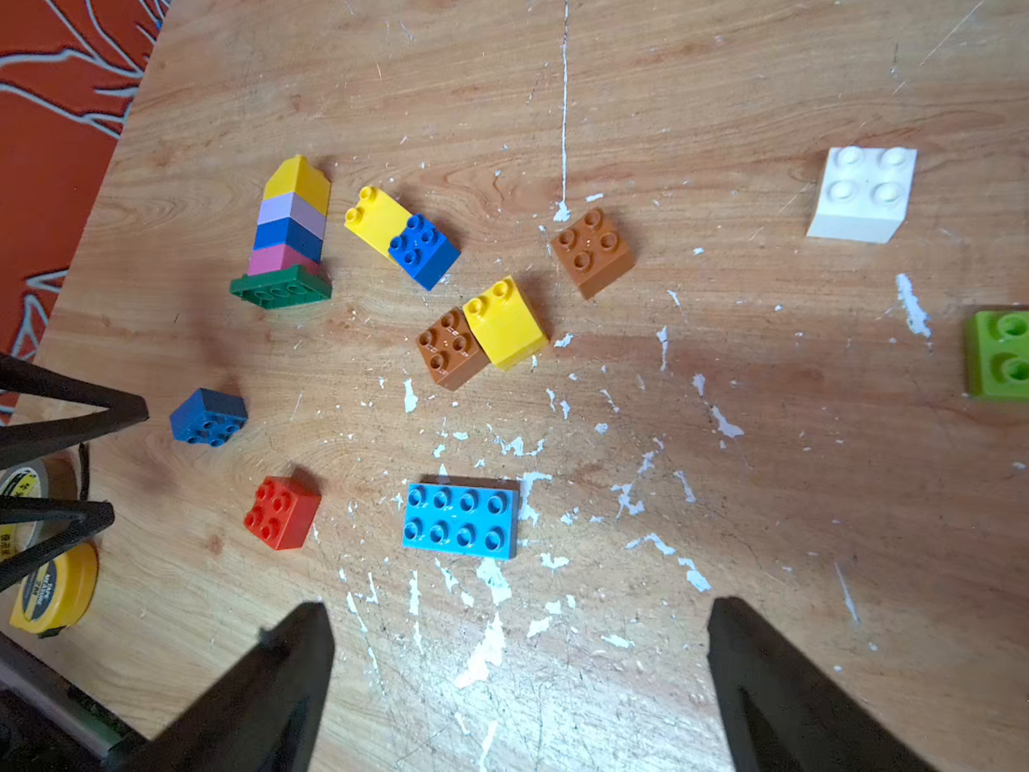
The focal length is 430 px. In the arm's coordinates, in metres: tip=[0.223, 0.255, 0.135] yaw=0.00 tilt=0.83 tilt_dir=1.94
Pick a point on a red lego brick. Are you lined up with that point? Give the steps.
Red lego brick: at (285, 505)
Going straight down, the gripper lands at: (616, 568)
Offset right in the image ≈ -0.189 m
Offset up in the image ≈ 0.026 m
Image right, in the arm's axes = (cos(yaw), sin(yaw)) = (cos(0.00), sin(0.00)) = (1.000, 0.000)
Image up, in the arm's axes = (-sin(yaw), cos(yaw)) = (0.000, 1.000)
Move = offset right * image right + offset up * image up = -0.189 * (1.000, 0.000) + 0.026 * (0.000, 1.000) = (-0.189, 0.026) m
Target = tip + move = (0.223, 0.255) + (-0.189, 0.026) = (0.034, 0.281) m
Distance to move = sqrt((-0.189)^2 + 0.026^2) = 0.191 m
Lined up (within 0.02 m)? 0.191 >= 0.02, so no
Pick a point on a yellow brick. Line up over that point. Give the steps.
Yellow brick: at (503, 325)
Going straight down, the gripper lands at: (616, 568)
Offset right in the image ≈ -0.049 m
Offset up in the image ≈ 0.113 m
Image right, in the arm's axes = (cos(yaw), sin(yaw)) = (cos(0.00), sin(0.00)) = (1.000, 0.000)
Image up, in the arm's axes = (-sin(yaw), cos(yaw)) = (0.000, 1.000)
Move = offset right * image right + offset up * image up = -0.049 * (1.000, 0.000) + 0.113 * (0.000, 1.000) = (-0.049, 0.113) m
Target = tip + move = (0.223, 0.255) + (-0.049, 0.113) = (0.174, 0.368) m
Distance to move = sqrt((-0.049)^2 + 0.113^2) = 0.123 m
Lined up before the move (within 0.02 m)? 0.123 >= 0.02, so no
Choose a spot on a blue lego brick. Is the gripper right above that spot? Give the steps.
Blue lego brick: at (461, 518)
Going straight down, the gripper lands at: (616, 568)
Offset right in the image ≈ -0.078 m
Offset up in the image ≈ 0.020 m
Image right, in the arm's axes = (cos(yaw), sin(yaw)) = (cos(0.00), sin(0.00)) = (1.000, 0.000)
Image up, in the arm's axes = (-sin(yaw), cos(yaw)) = (0.000, 1.000)
Move = offset right * image right + offset up * image up = -0.078 * (1.000, 0.000) + 0.020 * (0.000, 1.000) = (-0.078, 0.020) m
Target = tip + move = (0.223, 0.255) + (-0.078, 0.020) = (0.145, 0.275) m
Distance to move = sqrt((-0.078)^2 + 0.020^2) = 0.081 m
Lined up (within 0.02 m)? 0.081 >= 0.02, so no
